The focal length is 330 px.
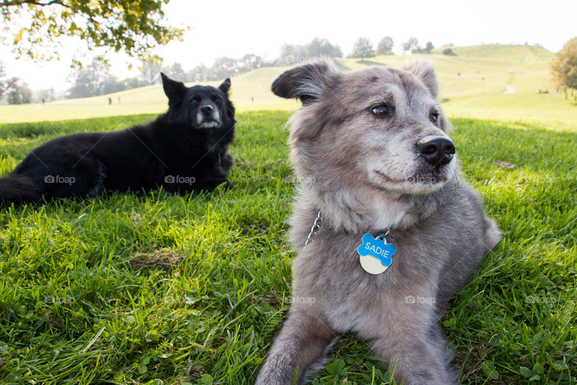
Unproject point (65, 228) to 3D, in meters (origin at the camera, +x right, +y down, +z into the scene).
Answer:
(-2.16, 0.35, 3.17)

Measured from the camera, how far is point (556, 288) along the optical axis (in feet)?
8.11

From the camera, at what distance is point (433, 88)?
118 inches

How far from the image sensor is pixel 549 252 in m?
2.71

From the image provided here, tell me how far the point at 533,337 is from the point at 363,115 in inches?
68.1

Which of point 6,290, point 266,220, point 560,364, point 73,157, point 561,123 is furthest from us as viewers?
point 561,123

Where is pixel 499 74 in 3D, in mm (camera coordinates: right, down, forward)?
(40451, -22563, 62844)

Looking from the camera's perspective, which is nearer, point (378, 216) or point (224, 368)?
point (224, 368)

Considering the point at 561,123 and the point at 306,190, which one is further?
the point at 561,123

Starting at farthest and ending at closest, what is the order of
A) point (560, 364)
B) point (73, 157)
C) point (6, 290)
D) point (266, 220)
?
1. point (73, 157)
2. point (266, 220)
3. point (6, 290)
4. point (560, 364)

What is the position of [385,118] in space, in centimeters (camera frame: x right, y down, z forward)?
(69, -53, 233)

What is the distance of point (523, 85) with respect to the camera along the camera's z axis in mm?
52906

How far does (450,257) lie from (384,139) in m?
1.00

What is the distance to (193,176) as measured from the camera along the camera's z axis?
489 centimetres

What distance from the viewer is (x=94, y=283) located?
235 centimetres

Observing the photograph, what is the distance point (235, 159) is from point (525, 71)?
80287mm

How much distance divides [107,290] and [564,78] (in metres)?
64.1

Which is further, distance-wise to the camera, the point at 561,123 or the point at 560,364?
the point at 561,123

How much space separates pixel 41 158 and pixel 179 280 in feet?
10.7

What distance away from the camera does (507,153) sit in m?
5.91

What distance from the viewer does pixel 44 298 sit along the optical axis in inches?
86.6

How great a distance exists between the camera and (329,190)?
7.85ft

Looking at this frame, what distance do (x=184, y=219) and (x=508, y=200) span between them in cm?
363
